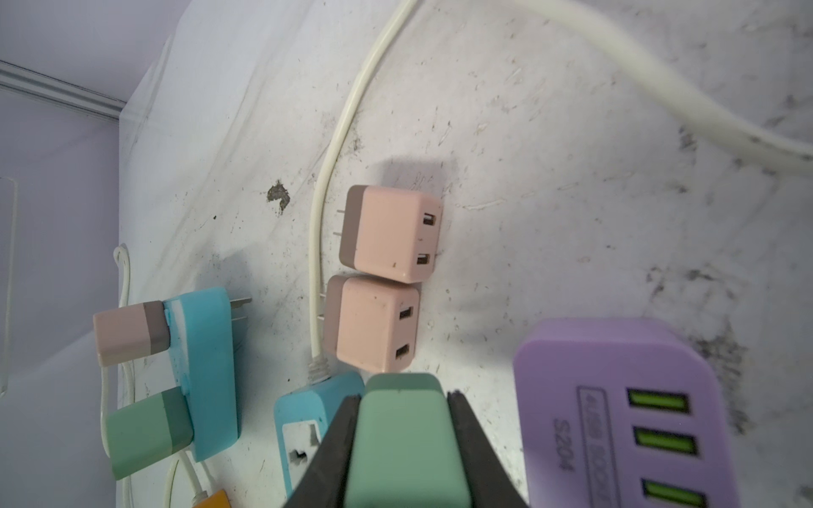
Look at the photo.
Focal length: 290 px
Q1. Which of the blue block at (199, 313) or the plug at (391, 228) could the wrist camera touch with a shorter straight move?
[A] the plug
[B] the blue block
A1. A

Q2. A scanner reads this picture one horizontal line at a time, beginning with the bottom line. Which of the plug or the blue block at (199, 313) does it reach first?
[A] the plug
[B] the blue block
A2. B

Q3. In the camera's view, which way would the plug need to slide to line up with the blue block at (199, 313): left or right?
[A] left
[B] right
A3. A

